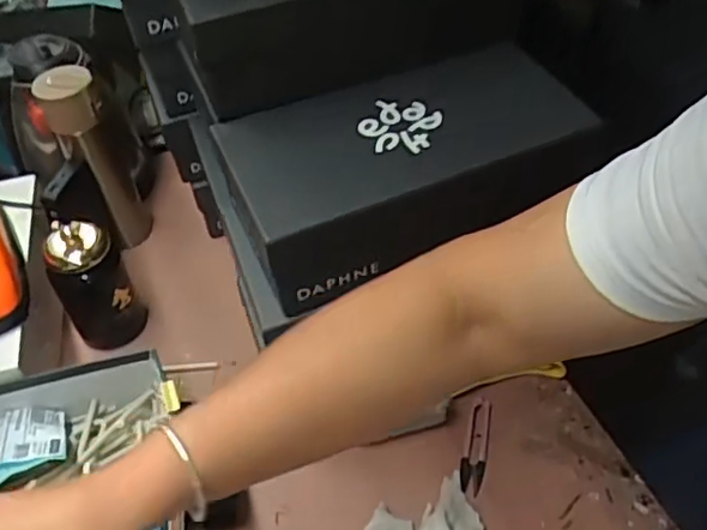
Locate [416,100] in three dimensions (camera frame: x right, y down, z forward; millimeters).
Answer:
(55, -144, 636)

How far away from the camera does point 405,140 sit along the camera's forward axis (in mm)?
610

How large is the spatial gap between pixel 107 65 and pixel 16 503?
73.8 cm

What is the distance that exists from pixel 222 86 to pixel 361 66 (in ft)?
0.454

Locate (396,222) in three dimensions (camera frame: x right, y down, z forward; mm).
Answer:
(34, -34, 588)

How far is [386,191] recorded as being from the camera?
1.835 ft

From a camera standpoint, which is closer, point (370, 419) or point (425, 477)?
point (370, 419)

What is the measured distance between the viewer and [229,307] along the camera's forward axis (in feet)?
2.830

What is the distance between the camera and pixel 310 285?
59.2cm

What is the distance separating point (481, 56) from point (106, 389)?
1.640 feet

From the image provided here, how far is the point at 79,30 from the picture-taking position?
89.2 cm

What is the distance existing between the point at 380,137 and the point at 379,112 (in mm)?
31

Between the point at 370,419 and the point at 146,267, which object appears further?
the point at 146,267

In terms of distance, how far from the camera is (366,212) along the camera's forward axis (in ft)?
1.837

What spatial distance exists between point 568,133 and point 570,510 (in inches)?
13.53

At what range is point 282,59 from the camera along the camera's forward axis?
24.90 inches

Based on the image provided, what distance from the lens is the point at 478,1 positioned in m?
0.729

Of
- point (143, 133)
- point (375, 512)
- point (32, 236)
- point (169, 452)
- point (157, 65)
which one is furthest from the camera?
point (143, 133)

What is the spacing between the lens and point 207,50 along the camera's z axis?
1.910 ft

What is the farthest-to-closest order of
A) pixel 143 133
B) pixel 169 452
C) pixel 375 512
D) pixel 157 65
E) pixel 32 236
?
pixel 143 133 → pixel 32 236 → pixel 157 65 → pixel 375 512 → pixel 169 452

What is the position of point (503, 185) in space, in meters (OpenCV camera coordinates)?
(0.127, -0.068, 0.617)

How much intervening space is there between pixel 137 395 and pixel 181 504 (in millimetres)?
417
